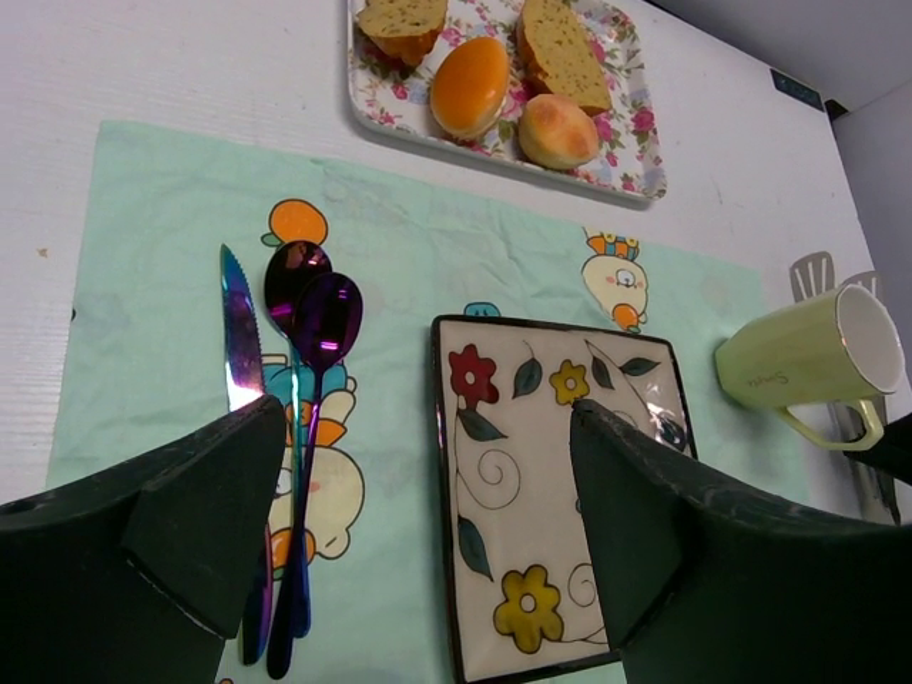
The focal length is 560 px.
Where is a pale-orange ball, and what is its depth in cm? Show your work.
Position in the image: (557, 131)
Edges: (517, 132), (596, 132)
Size in pixels = 596 - 517 = 79 px
Physical size ≈ 6.1 cm
Depth = focal length * physical size / size in pixels = 560 * 6.1 / 79 = 43.2 cm
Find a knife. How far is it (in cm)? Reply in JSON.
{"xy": [238, 335], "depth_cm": 30.5}
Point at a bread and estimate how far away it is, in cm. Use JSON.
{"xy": [469, 86], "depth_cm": 37.9}
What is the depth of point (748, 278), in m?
0.55
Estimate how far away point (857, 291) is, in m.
0.41
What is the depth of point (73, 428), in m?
0.26
